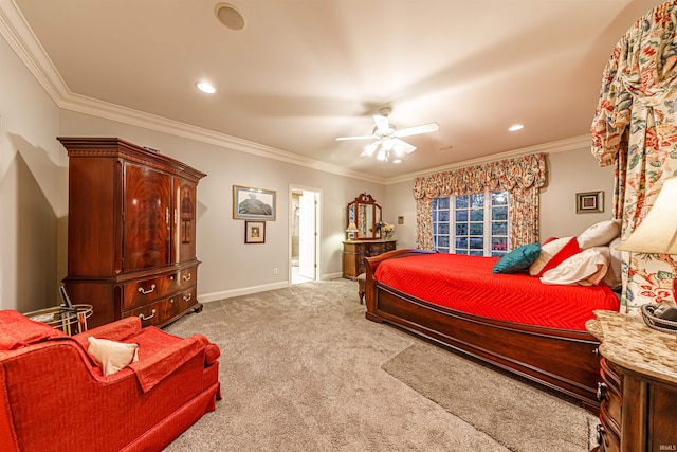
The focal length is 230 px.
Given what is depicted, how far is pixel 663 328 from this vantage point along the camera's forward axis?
96 cm

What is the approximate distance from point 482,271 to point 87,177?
3856 mm

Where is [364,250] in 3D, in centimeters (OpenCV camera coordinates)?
(60, 56, 532)

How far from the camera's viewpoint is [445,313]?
2234 mm

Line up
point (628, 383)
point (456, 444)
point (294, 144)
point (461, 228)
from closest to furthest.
point (628, 383), point (456, 444), point (294, 144), point (461, 228)

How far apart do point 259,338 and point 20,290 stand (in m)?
2.01

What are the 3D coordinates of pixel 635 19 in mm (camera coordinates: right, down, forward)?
(2042, -1419, 1581)

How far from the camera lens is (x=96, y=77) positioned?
7.51ft

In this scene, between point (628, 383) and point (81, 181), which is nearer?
point (628, 383)

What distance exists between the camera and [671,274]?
116cm

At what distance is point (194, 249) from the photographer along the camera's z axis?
126 inches

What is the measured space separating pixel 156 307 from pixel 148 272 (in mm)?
395

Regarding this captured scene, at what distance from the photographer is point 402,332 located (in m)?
2.61

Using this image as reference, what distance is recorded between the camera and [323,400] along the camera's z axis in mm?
1585

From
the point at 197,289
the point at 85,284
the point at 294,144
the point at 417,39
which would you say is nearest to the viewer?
the point at 417,39

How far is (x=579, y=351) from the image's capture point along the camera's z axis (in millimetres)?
1549

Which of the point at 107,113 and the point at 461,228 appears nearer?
the point at 107,113

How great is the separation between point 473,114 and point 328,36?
2.13 metres

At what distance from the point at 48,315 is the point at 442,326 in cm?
327

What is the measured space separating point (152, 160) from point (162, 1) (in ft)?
4.81

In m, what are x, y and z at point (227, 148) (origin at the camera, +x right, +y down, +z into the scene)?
(-1.81, -1.26, 3.76)

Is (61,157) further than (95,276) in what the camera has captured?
Yes

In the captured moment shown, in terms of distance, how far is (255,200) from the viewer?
13.4ft
